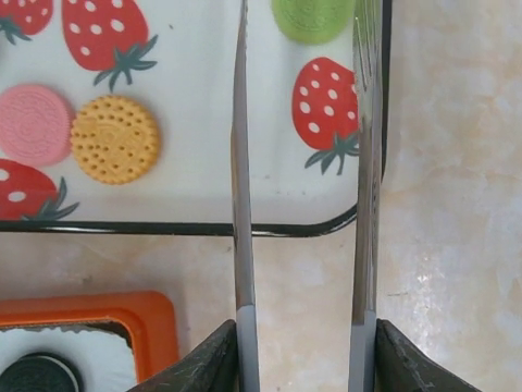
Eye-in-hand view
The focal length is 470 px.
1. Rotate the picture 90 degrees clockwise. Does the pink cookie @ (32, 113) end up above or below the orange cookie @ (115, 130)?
above
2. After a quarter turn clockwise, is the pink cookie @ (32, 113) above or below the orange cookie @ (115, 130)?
above
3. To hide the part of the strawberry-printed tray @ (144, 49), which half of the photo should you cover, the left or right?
left
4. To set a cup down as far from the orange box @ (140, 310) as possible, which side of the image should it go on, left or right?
right
